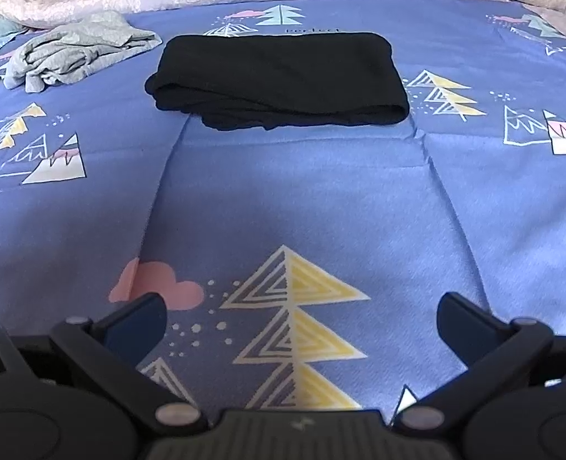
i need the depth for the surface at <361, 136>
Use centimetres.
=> Depth: 39.8 cm.
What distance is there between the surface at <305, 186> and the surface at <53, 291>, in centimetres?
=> About 21.9 cm, straight-line.
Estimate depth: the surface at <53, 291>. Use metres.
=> That's 0.271 m.
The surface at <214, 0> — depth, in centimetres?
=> Roughly 82.3 cm from the viewpoint.
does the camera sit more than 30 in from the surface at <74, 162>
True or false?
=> False.
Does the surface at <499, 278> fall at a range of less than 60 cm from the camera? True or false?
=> True.
